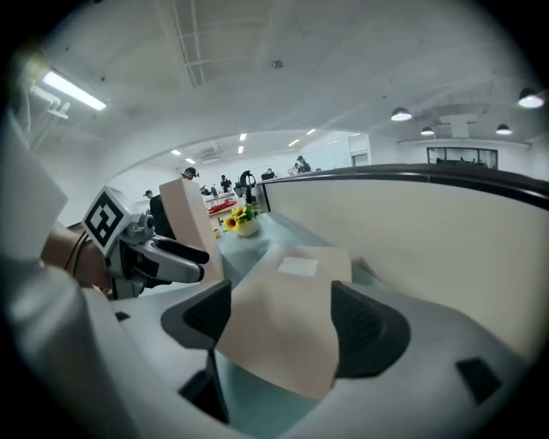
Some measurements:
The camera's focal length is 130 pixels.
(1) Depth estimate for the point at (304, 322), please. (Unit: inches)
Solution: About 6.7 in.
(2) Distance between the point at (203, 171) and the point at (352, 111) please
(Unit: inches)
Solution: The distance is about 271.1 in.
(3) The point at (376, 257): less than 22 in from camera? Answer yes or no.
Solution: yes
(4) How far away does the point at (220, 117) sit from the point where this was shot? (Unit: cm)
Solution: 214.0 cm.
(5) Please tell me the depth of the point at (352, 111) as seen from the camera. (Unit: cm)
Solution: About 289.1 cm.
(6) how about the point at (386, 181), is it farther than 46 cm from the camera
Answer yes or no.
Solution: no
